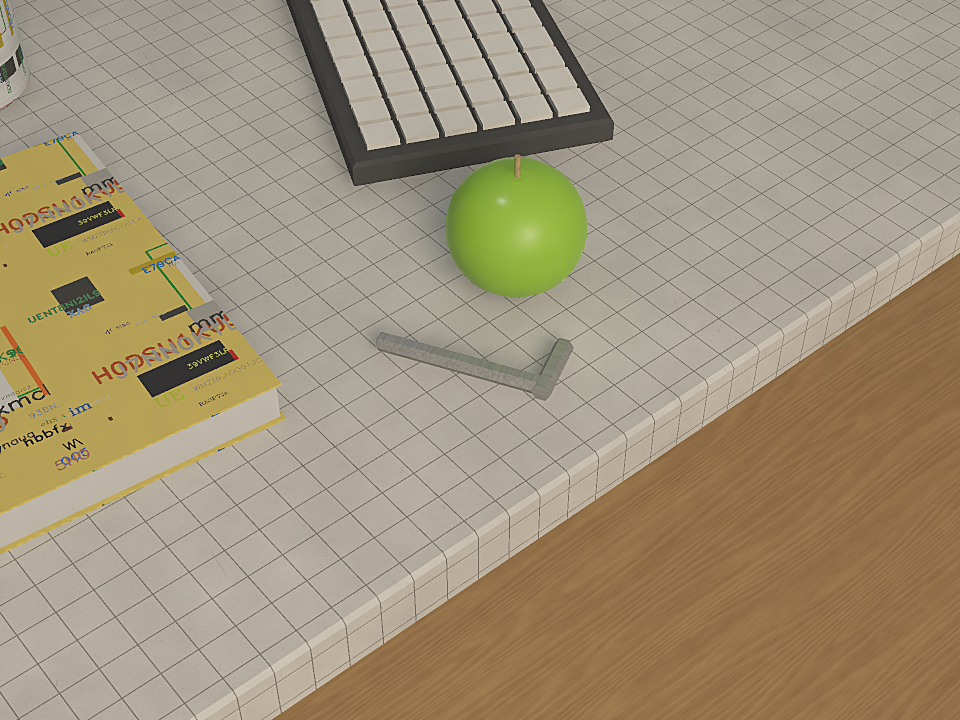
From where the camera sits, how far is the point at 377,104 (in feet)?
2.41

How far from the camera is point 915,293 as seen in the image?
185.5 cm

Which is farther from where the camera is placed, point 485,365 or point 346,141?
point 346,141

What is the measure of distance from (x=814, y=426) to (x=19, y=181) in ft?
3.88

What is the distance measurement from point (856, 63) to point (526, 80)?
0.18 m

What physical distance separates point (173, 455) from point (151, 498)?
19mm

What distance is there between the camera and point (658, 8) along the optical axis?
82.5 centimetres

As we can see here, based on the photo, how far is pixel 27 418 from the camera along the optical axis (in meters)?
0.58

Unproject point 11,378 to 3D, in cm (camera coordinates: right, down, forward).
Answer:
(-18.6, 0.7, 59.7)

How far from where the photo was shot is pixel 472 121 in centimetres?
72.3

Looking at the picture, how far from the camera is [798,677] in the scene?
1.47 metres

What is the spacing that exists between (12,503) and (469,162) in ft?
0.92

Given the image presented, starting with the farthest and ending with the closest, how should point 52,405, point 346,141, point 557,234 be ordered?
point 346,141, point 557,234, point 52,405

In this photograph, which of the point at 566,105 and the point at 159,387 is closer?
the point at 159,387

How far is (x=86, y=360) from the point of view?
1.982 ft

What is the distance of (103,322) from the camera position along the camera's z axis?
620mm

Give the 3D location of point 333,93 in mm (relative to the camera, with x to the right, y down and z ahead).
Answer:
(-72, -132, 745)

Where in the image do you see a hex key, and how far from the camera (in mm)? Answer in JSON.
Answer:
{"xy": [481, 366], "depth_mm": 621}
